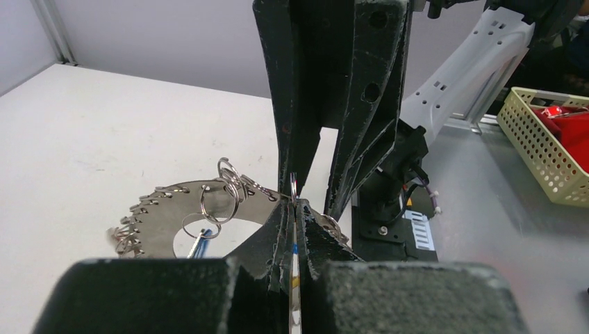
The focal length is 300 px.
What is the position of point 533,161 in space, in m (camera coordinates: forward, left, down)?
(0.599, -0.473, -0.018)

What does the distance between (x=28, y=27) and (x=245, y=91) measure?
462 mm

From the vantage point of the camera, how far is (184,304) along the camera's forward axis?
0.031 m

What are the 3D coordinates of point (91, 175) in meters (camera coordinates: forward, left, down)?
(0.468, 0.325, 0.009)

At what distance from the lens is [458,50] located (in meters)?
0.411

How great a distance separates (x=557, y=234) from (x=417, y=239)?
0.259 m

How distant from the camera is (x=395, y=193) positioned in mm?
473

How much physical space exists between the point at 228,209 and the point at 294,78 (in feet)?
0.260

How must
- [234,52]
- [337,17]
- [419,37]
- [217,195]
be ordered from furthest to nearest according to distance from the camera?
[234,52], [419,37], [217,195], [337,17]

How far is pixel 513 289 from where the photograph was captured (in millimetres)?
423

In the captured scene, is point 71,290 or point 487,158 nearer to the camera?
point 71,290

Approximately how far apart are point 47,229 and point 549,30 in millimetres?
692

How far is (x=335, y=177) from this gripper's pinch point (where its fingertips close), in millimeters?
30

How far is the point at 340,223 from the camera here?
0.462 m

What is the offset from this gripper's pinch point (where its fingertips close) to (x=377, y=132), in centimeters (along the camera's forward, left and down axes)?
(3.1, -4.9, -4.1)

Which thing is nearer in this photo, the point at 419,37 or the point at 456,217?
the point at 456,217

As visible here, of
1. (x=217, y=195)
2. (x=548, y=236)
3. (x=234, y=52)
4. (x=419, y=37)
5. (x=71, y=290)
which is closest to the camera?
(x=71, y=290)

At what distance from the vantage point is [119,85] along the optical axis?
25.56 inches

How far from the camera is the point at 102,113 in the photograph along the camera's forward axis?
57.9cm

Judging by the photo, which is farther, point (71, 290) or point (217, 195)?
point (217, 195)

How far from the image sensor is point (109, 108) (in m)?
0.591

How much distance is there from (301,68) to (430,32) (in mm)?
550

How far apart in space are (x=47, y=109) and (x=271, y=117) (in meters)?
0.425

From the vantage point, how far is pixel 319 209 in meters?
0.478

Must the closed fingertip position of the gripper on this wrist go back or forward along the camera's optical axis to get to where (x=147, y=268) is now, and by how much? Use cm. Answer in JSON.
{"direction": "back", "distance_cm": 11.6}

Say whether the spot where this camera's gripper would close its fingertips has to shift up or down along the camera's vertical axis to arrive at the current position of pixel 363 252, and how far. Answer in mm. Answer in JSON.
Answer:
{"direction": "down", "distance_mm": 99}

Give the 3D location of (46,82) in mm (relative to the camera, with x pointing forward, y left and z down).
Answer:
(629, 533, -185)
